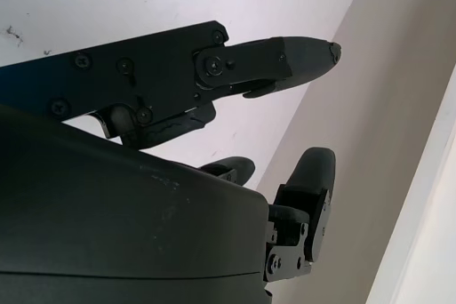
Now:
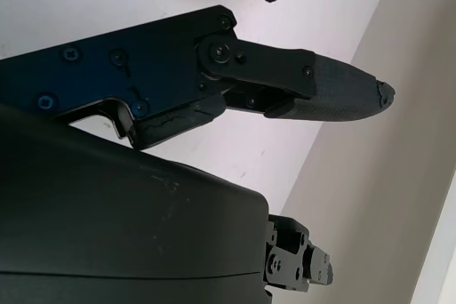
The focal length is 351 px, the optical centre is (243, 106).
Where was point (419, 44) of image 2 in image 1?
[392, 37]
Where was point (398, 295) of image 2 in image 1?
[363, 277]
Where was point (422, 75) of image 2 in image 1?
[395, 67]
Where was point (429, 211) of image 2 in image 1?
[396, 197]
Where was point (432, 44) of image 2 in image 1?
[405, 39]
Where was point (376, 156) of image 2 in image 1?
[347, 144]
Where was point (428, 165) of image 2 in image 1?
[396, 154]
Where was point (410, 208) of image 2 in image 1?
[377, 194]
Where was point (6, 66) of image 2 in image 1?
on the gripper
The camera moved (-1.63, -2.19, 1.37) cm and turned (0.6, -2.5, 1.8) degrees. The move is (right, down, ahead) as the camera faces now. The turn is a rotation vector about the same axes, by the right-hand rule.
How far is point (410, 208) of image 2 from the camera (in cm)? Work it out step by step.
Match in image 1: (377, 194)
Lens distortion: small
Without the rotation = (377, 194) rotated by (-0.6, 2.5, -1.8) degrees = (398, 195)
Shift in y = 195 - 208 = -13 px
Pixels from centre = 195 - 106 = 89 px
Depth = (focal length * move down - pixels from centre * move ahead) / shift = (351 * (-2.19) - 89 * 1.37) / (-13) = (-768.69 - 121.93) / (-13) = -890.62 / (-13) = 68.5 cm
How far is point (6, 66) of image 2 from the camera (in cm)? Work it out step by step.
Match in image 1: it moves with the camera, so can't triangulate
Estimated depth ~ 6.7 cm
